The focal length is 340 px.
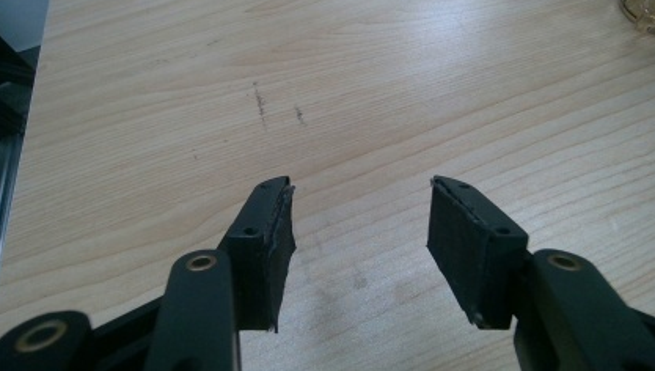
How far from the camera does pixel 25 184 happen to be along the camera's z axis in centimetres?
19.9

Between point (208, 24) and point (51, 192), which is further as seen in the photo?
point (208, 24)

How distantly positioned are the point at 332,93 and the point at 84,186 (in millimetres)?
153

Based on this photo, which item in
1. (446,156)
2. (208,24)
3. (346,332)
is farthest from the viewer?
(208,24)

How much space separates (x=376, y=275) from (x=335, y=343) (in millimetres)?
32

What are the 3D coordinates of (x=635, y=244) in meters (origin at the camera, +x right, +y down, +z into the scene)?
(0.128, 0.025, 0.141)

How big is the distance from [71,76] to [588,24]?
13.79 inches

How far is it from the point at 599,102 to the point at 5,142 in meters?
1.544

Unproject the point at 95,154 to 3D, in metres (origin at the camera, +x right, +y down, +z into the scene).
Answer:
(-0.140, -0.019, 0.204)

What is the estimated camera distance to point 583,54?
197mm

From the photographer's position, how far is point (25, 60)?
1.148 m

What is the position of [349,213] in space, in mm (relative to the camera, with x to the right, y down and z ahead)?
(11, 13, 164)

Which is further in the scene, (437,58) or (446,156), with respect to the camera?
(437,58)

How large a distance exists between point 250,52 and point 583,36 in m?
0.210

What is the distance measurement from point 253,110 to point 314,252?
0.099 m

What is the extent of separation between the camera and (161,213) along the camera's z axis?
17.8 centimetres

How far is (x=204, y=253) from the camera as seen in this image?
0.237 feet

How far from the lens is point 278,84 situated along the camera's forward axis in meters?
0.215

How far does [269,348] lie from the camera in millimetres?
138

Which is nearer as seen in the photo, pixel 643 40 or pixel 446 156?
pixel 446 156

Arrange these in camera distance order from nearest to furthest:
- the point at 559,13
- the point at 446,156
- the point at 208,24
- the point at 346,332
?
the point at 346,332 → the point at 446,156 → the point at 559,13 → the point at 208,24

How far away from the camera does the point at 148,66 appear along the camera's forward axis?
240 mm

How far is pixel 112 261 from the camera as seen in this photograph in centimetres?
16.7
